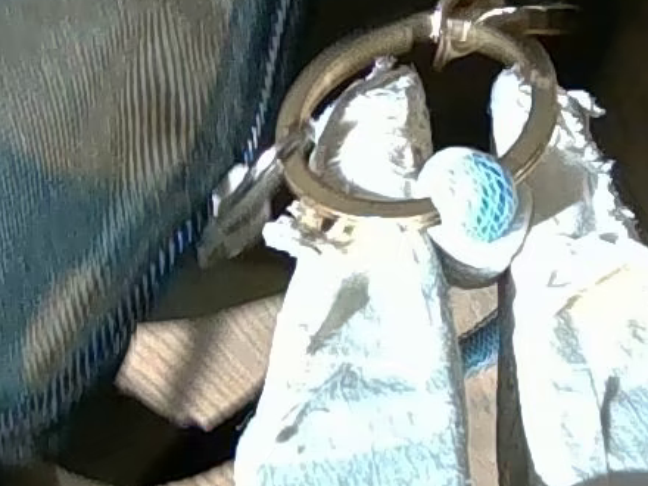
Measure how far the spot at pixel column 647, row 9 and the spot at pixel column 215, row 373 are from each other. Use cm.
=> ~20.2 centimeters.
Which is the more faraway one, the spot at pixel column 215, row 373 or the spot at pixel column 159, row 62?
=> The spot at pixel column 215, row 373.
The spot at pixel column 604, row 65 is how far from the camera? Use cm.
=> ~26.6 centimeters.
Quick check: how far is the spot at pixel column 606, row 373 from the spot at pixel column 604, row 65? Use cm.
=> ~19.7 centimeters.
